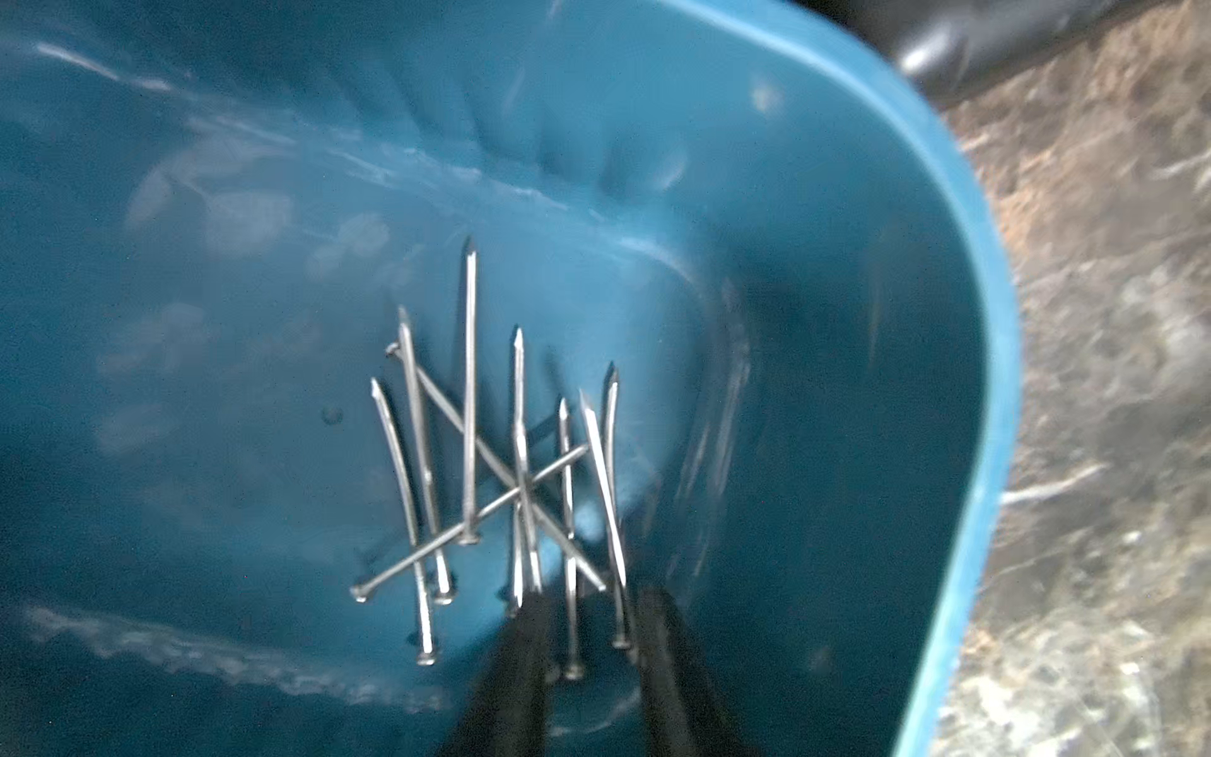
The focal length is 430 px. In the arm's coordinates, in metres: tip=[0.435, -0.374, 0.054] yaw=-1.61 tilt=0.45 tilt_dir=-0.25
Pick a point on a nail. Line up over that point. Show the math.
Nail: pixel (426, 655)
Where the gripper would land: (586, 553)
Offset right in the image ≈ -0.045 m
Offset up in the image ≈ -0.025 m
Image right, in the arm's axes = (cos(yaw), sin(yaw)) = (cos(-1.61), sin(-1.61)) = (-0.039, -0.999)
Image up, in the arm's axes = (-sin(yaw), cos(yaw)) = (0.999, -0.039)
Move = offset right × image right + offset up × image up = -0.045 × (-0.039, -0.999) + (-0.025) × (0.999, -0.039) = (-0.023, 0.046) m
Target = tip + move = (0.435, -0.374) + (-0.023, 0.046) = (0.412, -0.328) m
Length of the move = √((-0.023)² + 0.046²) = 0.051 m
Already lined up (within 0.02 m)? 0.051 ≥ 0.02, so no
